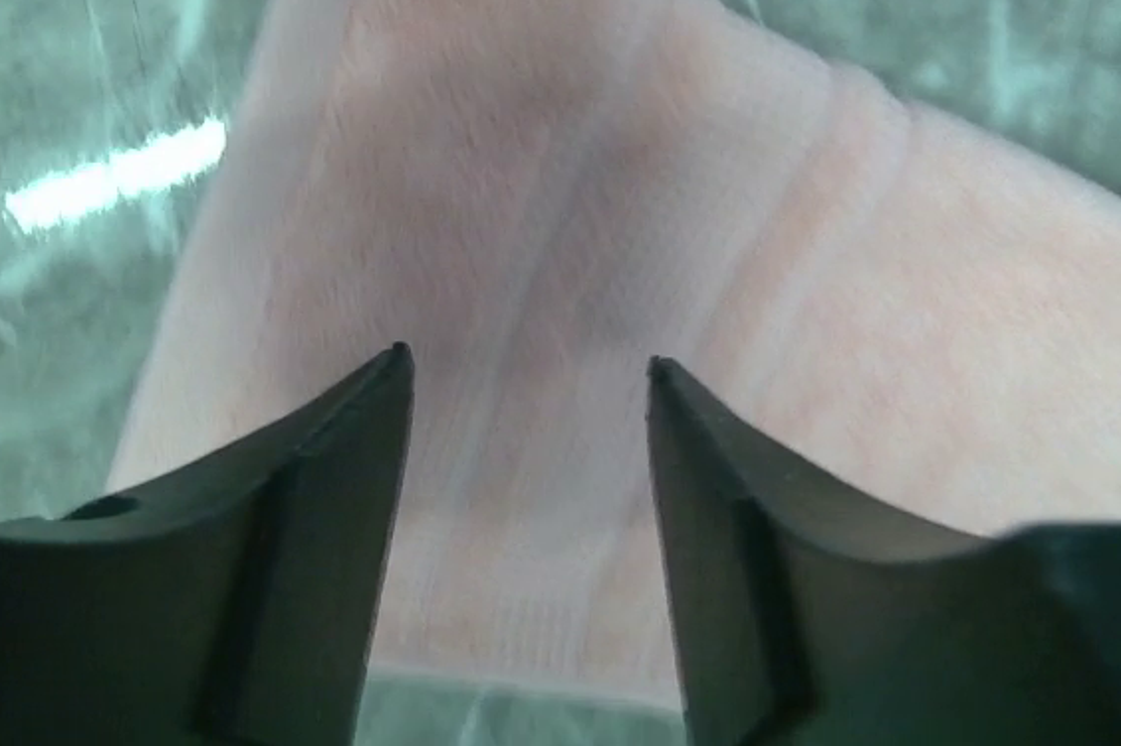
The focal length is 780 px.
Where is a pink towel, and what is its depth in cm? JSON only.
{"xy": [518, 159], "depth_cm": 17.3}
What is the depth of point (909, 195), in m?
0.20
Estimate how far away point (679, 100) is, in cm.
17.9
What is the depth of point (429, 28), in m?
0.16
